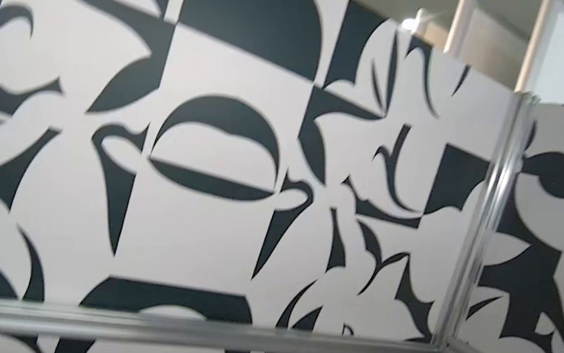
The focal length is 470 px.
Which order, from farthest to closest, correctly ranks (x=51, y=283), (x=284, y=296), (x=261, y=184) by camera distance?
(x=284, y=296)
(x=261, y=184)
(x=51, y=283)

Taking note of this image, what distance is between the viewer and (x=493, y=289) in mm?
963

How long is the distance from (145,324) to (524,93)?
818 millimetres

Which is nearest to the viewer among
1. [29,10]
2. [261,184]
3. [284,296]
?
[29,10]

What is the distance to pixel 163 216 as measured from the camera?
25.75 inches

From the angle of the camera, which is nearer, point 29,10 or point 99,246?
point 29,10

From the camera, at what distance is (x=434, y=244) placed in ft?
3.13

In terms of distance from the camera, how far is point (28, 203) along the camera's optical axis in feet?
1.83

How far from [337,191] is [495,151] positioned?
0.38m

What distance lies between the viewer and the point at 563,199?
0.91 metres

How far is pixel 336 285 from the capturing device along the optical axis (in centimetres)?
84.8

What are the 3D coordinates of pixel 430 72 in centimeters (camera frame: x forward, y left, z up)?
(86.1, -25.1, 16.7)

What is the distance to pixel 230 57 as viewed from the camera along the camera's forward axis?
661mm

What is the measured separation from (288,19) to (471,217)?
1.819 ft

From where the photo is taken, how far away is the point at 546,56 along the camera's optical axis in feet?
3.85

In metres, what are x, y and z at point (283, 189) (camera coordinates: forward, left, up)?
(0.749, 0.002, -0.020)

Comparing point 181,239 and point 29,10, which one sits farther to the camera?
point 181,239

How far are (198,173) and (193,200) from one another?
0.125 feet

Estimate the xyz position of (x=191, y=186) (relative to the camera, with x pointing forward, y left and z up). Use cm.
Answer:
(66.7, 13.4, -1.4)

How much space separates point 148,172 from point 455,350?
0.71 meters

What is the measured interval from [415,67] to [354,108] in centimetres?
13.9

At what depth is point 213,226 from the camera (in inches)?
27.47

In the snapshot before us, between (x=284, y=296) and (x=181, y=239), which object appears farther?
(x=284, y=296)
